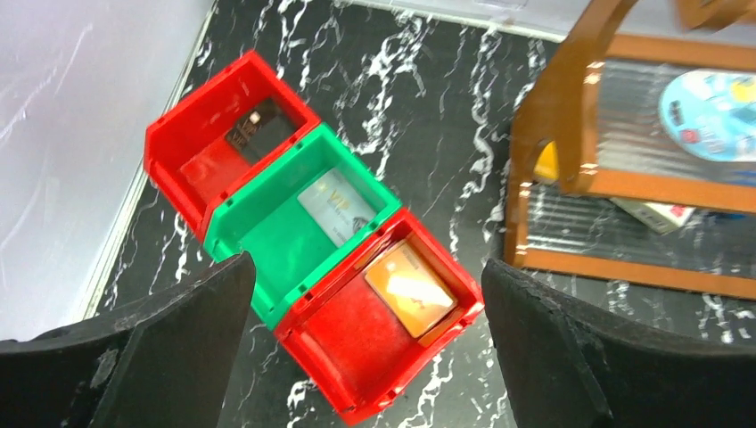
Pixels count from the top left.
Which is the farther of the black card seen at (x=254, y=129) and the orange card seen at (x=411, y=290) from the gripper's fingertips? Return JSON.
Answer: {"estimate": "black card"}
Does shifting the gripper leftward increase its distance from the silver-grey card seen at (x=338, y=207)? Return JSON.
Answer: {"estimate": false}
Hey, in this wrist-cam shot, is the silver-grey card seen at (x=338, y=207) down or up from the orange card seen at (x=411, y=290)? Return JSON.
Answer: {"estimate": "up"}
